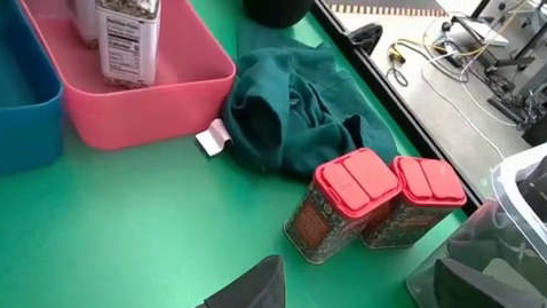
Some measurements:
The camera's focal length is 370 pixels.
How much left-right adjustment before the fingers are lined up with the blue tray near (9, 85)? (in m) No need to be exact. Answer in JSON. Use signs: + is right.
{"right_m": -0.27}
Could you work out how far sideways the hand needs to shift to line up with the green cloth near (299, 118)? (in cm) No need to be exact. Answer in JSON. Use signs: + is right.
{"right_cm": -4}
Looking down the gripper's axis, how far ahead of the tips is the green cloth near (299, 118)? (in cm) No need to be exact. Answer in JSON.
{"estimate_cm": 27}
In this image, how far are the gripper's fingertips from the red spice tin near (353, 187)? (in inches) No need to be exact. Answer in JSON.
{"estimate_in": 7}
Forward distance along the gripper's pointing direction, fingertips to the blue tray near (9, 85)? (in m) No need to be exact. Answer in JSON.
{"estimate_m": 0.22}
